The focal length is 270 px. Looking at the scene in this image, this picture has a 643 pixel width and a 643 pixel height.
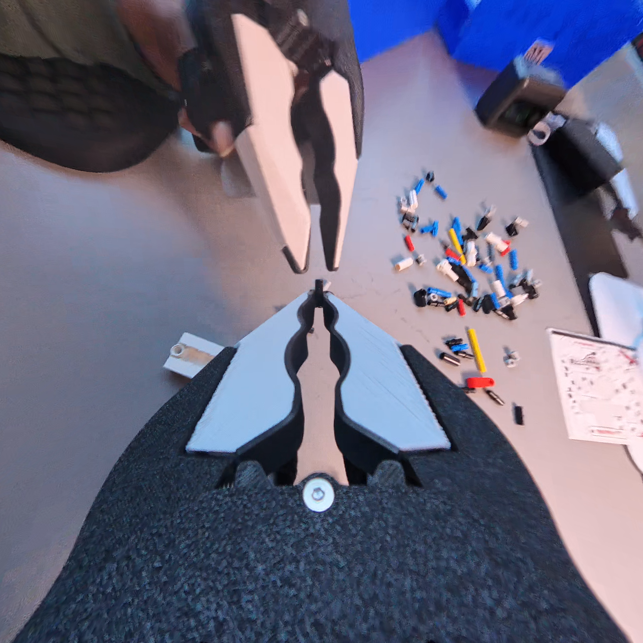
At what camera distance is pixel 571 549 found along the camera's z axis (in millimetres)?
215

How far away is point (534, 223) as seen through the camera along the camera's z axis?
331mm

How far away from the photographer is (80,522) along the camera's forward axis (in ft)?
0.451

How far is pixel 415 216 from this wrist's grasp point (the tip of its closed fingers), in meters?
0.169

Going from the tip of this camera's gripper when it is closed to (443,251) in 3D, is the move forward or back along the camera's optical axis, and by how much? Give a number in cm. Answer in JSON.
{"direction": "forward", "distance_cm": 11.9}

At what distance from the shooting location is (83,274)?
172 millimetres

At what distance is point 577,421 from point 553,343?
75 millimetres

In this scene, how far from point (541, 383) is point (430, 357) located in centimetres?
12.3

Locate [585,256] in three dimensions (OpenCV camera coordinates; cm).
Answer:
(33.5, -8.3, 34.2)

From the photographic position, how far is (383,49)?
33.6 cm

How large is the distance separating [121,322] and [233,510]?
0.167m

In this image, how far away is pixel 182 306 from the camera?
184 mm

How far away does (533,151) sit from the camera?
38.0 centimetres

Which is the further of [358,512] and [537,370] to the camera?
[537,370]

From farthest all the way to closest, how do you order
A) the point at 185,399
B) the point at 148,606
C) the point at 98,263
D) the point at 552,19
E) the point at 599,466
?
the point at 552,19 → the point at 599,466 → the point at 98,263 → the point at 185,399 → the point at 148,606

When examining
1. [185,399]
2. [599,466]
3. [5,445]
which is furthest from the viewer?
[599,466]

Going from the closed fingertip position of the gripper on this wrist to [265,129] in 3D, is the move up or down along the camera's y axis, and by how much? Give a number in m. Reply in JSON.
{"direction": "up", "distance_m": 0.067}

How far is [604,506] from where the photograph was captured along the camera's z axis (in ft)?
0.776

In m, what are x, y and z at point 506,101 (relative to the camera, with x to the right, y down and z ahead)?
(0.224, -0.266, 0.327)

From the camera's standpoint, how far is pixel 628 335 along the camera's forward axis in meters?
0.314

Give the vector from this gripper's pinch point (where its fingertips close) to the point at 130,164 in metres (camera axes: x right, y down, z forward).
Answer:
(-0.141, -0.102, 0.047)

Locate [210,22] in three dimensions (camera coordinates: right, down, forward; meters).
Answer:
(-0.040, -0.109, 0.098)

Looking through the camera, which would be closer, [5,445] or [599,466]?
[5,445]

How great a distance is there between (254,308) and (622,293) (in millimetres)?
447

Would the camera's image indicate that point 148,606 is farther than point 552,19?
No

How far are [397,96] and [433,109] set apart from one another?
5.0cm

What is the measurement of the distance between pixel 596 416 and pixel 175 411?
367 mm
